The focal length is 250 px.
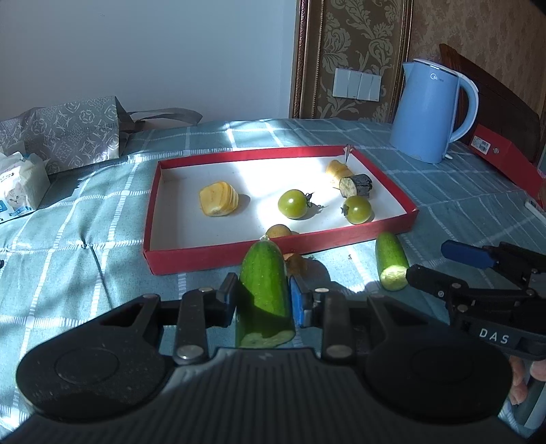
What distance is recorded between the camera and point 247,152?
37.4cm

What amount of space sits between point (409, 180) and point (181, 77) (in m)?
0.620

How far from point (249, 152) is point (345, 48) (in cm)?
50.3

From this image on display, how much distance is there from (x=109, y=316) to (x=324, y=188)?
12.86 inches

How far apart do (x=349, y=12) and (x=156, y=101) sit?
607 mm

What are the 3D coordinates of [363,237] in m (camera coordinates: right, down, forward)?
(0.108, 0.022, 0.265)

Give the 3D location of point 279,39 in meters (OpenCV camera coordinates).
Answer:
(0.042, -0.504, 0.597)

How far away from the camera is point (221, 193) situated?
288 millimetres

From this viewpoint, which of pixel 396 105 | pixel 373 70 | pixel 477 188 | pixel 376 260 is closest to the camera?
pixel 376 260

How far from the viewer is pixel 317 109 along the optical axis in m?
0.686

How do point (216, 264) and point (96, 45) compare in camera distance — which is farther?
point (96, 45)

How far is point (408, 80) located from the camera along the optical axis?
0.450m

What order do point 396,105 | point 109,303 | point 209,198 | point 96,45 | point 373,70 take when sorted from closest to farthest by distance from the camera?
point 109,303, point 209,198, point 96,45, point 373,70, point 396,105

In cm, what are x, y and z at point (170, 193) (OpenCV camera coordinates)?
(-12.6, -3.1, 32.5)

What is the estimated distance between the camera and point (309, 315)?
0.103 m

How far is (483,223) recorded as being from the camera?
325 mm

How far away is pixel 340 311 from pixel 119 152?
1.478ft

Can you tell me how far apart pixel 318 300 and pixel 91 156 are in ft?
1.479

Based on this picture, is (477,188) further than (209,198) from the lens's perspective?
Yes

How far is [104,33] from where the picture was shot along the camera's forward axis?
0.449m

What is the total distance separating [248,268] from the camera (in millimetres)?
147

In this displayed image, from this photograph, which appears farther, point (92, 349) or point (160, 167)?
point (160, 167)

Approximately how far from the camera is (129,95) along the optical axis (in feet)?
1.918
